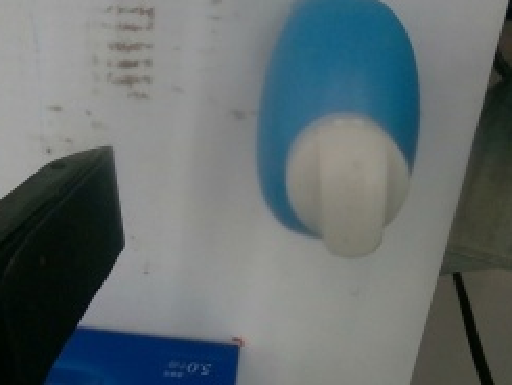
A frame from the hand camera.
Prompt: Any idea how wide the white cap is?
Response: Side to side, the width of the white cap is about 1.3 inches.

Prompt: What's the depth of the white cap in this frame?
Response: The distance between the camera and the white cap comes out to 4.5 inches.

